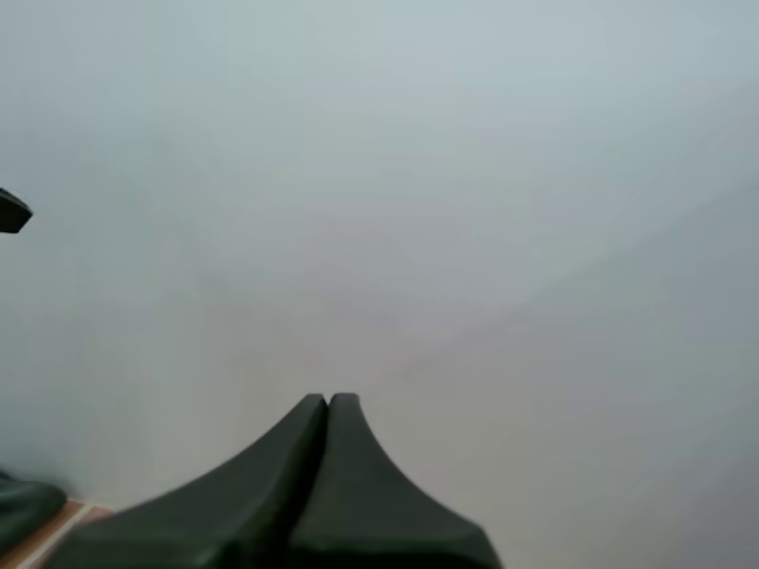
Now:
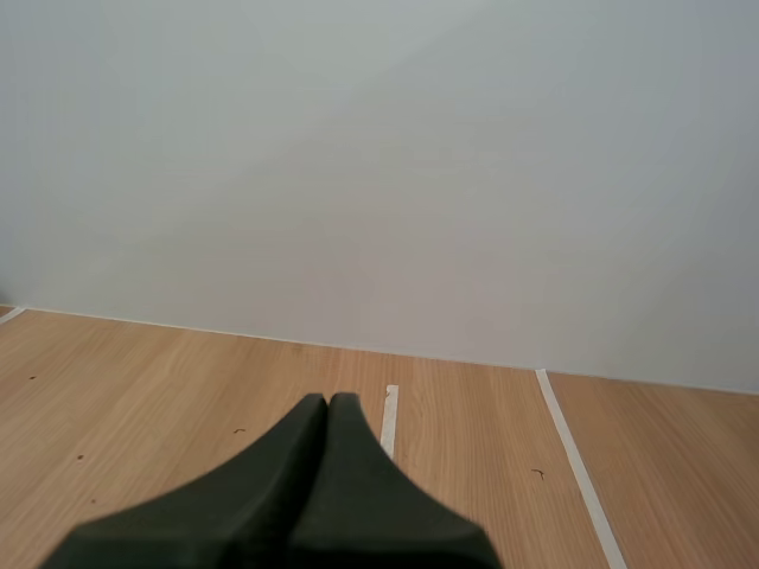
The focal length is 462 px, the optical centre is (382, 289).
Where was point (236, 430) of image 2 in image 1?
out of view
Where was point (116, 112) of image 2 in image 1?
[176, 383]
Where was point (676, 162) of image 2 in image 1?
[662, 456]
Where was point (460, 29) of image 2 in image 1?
[465, 347]
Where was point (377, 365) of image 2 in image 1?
out of view
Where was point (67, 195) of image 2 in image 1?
[125, 439]
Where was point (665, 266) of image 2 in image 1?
[664, 540]
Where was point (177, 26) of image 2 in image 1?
[233, 329]
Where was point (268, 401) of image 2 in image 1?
out of view
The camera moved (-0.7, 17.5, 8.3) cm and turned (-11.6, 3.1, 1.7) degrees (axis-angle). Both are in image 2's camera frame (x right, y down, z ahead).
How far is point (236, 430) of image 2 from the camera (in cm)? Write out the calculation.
Match in image 1: out of view, so can't triangulate
Depth: about 39.6 cm
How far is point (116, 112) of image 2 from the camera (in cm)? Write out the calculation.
Match in image 1: (176, 383)
Lens distortion: small
Corrected for the turn = (176, 383) rotated by (11.6, -3.1, -1.7) degrees = (152, 296)
Parallax in y = 296 - 112 = 184 px
Pixels from centre = 296 - 289 = 7 px
Depth = (focal length * move down - pixels from centre * move ahead) / parallax = (462 * 17.5 - 7 * 8.3) / 184 = (8085 - 58.1) / 184 = 8026.9 / 184 = 43.6 cm
